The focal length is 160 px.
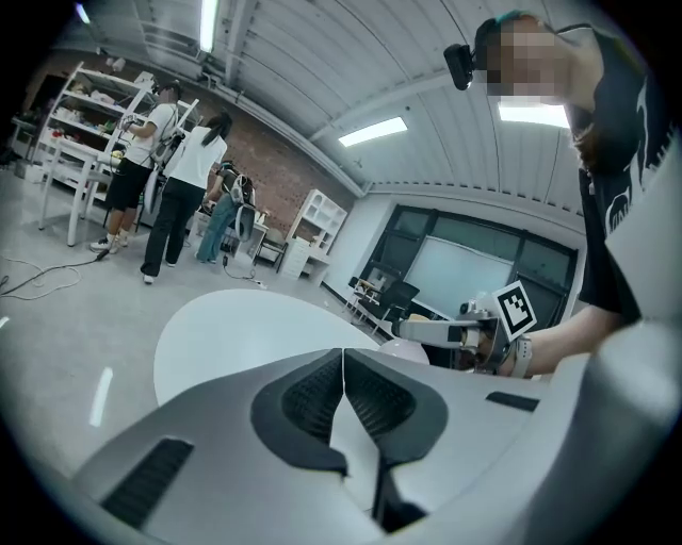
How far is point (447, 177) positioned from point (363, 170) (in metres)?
1.922

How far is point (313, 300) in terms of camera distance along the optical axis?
2.733 metres

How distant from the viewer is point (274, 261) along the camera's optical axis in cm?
350.4

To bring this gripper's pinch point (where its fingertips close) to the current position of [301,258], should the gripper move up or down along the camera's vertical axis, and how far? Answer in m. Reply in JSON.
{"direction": "up", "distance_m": 0.336}

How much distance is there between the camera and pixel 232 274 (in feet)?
6.552

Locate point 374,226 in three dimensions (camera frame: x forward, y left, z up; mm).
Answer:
(3611, -739, 1058)

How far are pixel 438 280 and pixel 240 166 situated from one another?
14.145 ft

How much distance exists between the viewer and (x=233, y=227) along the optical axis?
106.69 inches

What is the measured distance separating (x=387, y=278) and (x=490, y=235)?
7.255 ft

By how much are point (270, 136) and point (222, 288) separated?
3082 millimetres

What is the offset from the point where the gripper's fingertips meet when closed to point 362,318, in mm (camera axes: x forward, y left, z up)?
(2865, -376, -847)

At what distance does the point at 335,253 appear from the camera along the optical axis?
4.194 metres

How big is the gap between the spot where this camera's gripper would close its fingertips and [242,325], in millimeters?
290

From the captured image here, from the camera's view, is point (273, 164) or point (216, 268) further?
point (273, 164)

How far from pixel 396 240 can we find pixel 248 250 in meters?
3.213

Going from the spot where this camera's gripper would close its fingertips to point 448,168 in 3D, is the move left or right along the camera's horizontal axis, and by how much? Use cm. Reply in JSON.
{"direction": "right", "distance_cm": 172.9}

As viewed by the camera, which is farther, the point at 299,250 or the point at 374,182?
the point at 374,182

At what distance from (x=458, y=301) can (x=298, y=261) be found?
3.102 metres

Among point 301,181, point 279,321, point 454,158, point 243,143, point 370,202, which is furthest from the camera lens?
point 370,202

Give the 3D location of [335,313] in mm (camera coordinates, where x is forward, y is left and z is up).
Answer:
(2637, 126, -702)

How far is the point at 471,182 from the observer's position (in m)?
2.062

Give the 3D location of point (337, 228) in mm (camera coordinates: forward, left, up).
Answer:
(4050, 139, 1120)

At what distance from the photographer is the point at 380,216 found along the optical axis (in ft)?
11.720

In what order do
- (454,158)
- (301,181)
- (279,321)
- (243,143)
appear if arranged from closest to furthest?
(279,321) < (454,158) < (243,143) < (301,181)

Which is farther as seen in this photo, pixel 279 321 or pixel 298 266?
pixel 298 266

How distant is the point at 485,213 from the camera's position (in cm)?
215.9

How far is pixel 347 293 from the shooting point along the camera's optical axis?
359.1 cm
